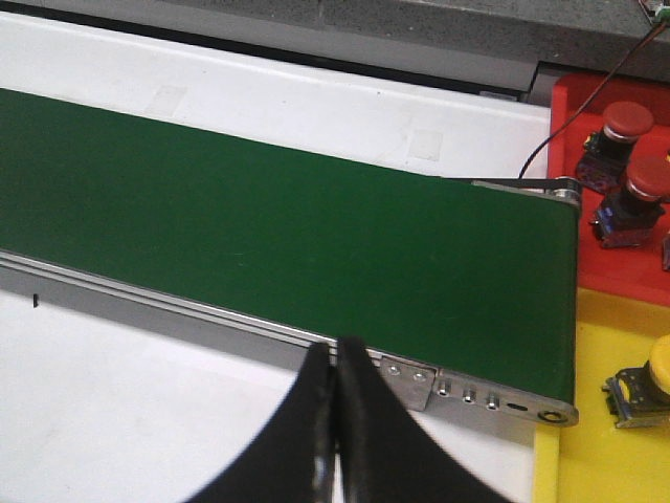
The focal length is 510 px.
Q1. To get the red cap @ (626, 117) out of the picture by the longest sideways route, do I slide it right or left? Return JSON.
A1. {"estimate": "left"}

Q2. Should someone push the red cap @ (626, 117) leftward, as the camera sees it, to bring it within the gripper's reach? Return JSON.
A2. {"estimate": "yes"}

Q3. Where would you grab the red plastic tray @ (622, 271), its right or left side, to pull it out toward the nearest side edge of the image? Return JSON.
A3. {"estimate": "right"}

